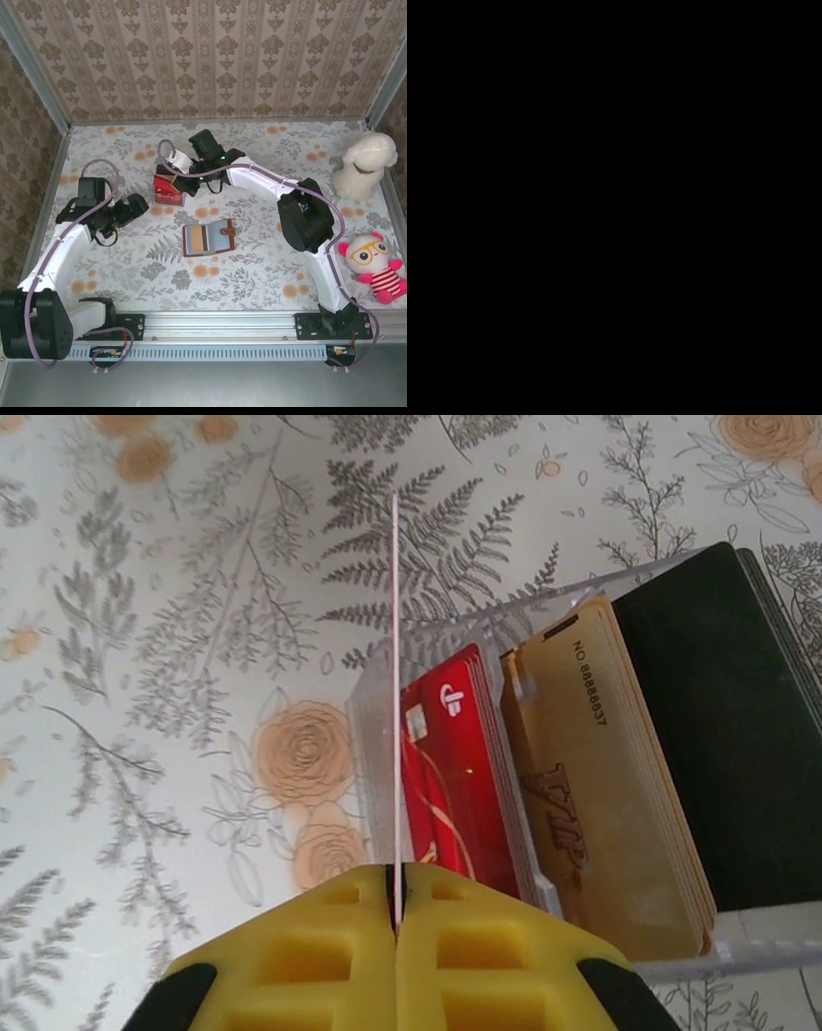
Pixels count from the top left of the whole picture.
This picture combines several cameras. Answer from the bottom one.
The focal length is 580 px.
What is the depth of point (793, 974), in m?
0.170
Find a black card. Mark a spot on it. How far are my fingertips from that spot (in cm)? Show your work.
Where the fingertips would meet: pixel (394, 895), depth ≈ 9.3 cm
Black card: pixel (738, 751), depth ≈ 13.8 cm
Forward = object depth - fingertip depth = 13.8 - 9.3 = 4.5 cm
Right of the fingertips ≈ 8.4 cm
Down from the fingertips ≈ -1.7 cm
Straight-line distance = √(forward² + right² + down²) = √(4.5² + 8.4² + (-1.7)²) = 9.7 cm
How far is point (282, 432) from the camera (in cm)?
27.9
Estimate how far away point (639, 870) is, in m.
0.139
